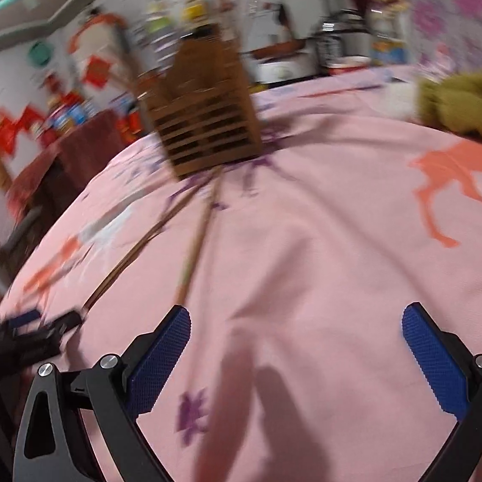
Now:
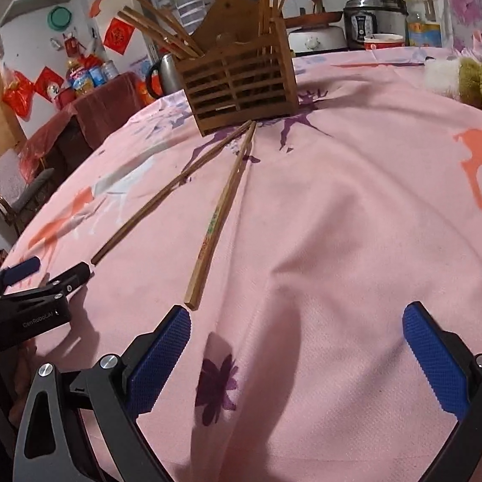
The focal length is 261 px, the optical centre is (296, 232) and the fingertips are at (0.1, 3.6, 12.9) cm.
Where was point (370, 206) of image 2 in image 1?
[323, 247]
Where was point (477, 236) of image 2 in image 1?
[427, 267]
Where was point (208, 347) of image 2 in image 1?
[183, 383]
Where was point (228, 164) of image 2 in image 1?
[199, 211]
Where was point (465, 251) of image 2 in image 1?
[413, 283]
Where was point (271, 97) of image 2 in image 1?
[237, 140]
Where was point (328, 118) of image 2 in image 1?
[289, 158]
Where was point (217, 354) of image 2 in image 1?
[191, 388]
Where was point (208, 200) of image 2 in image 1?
[181, 249]
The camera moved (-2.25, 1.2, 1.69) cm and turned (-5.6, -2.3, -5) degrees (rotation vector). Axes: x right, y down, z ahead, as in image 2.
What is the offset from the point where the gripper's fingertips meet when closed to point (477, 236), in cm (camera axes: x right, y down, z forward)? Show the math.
Same point in image 1: (427, 267)
Lens distortion: too large to triangulate
Estimated depth ≈ 12.8 cm
Right of the camera ≈ 10.8 cm
Down from the camera ≈ 0.2 cm
Offset = (right, down, depth) − fingertips = (10.8, 0.2, 12.8) − (0.1, 3.6, 12.9) = (10.7, -3.4, -0.1) cm
Between the fingers? no
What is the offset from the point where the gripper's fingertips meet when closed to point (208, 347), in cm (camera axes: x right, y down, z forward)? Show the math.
Same point in image 1: (183, 383)
Lens distortion: too large to triangulate
Estimated depth ≈ 11.6 cm
Right of the camera ≈ -4.4 cm
Down from the camera ≈ 5.7 cm
Offset = (right, down, depth) − fingertips = (-4.4, 5.7, 11.6) − (0.1, 3.6, 12.9) = (-4.5, 2.1, -1.3) cm
Between the fingers? maybe
